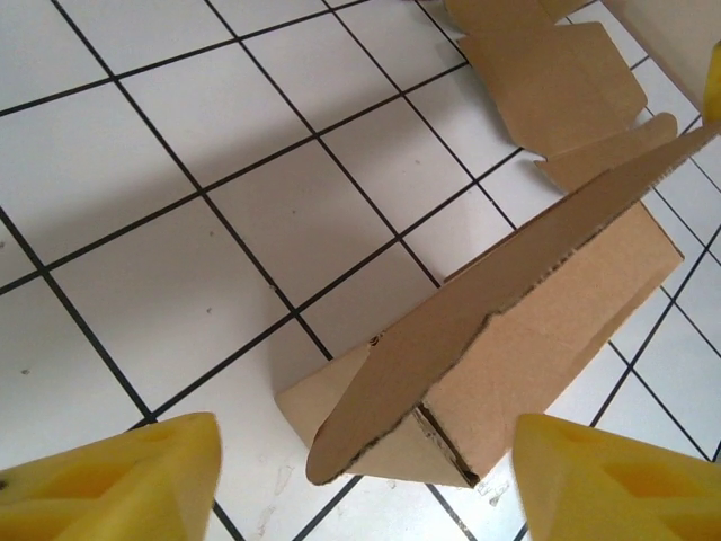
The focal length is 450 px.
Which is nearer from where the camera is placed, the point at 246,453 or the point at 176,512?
the point at 176,512

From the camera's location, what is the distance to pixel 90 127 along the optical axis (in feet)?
0.92

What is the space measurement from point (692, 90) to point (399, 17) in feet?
1.39

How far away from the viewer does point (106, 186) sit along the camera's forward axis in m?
0.27

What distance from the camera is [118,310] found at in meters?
0.25

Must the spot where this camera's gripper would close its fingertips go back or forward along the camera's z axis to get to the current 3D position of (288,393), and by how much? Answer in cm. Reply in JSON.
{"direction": "forward", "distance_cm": 15.9}

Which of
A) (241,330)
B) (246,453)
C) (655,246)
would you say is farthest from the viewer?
(241,330)

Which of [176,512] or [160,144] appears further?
[160,144]

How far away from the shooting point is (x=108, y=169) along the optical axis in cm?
27.4

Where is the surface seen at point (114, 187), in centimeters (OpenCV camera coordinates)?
(-15.0, -5.2, 27.1)

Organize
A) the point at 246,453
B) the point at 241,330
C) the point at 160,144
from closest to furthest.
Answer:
1. the point at 246,453
2. the point at 241,330
3. the point at 160,144

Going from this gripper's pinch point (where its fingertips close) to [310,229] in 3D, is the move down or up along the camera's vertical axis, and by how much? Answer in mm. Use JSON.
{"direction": "up", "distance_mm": 64}

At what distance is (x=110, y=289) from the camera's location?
0.823 ft

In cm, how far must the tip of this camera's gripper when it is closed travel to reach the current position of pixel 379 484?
19.3

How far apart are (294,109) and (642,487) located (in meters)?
0.33

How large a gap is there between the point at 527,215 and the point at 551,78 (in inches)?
7.20

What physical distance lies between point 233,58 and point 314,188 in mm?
123

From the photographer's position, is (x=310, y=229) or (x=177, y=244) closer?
(x=177, y=244)

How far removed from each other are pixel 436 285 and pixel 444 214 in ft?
0.21

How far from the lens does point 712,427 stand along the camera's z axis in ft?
1.23

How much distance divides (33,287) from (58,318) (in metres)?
0.02

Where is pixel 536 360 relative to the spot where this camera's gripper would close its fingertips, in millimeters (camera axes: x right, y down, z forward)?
(58, -5, 53)

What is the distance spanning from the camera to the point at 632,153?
465 millimetres

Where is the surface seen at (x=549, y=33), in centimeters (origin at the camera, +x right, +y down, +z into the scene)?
(21.6, -27.1, 49.9)

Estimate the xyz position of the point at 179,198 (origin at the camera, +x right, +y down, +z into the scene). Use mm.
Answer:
(-114, -47, 284)

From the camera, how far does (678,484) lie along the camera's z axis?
67 mm

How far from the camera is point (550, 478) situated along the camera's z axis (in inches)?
3.06
